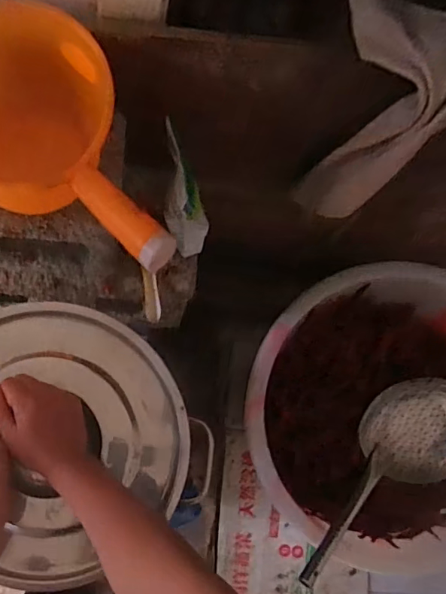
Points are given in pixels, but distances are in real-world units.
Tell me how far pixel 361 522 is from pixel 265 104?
84.0 centimetres

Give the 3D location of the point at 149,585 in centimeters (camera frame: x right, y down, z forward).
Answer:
(-5.6, 22.8, 34.9)

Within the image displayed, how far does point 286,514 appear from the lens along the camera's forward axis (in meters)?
0.801

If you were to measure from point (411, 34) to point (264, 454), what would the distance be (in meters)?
0.571

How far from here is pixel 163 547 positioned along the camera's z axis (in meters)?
0.365

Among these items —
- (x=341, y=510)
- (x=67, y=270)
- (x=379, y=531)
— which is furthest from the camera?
(x=379, y=531)

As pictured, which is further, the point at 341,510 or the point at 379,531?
the point at 379,531

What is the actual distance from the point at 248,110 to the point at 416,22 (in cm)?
57.4

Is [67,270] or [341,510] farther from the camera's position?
[341,510]

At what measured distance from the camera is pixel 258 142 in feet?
3.726

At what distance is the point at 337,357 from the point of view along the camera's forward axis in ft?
3.048

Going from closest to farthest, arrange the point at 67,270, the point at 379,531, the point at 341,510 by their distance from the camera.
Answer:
the point at 67,270 < the point at 341,510 < the point at 379,531

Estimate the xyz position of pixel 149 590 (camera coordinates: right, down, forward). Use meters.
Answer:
(-0.055, 0.231, 0.346)

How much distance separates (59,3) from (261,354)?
0.556m

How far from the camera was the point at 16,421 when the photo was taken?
1.480ft

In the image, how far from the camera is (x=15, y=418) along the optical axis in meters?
0.452

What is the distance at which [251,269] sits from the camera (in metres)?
1.174

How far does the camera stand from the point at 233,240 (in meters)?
1.186

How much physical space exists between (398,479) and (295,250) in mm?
492

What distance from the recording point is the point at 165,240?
1.461 feet

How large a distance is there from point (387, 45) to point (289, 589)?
1176 mm

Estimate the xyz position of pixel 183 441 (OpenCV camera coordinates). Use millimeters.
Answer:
(-44, 165, 534)
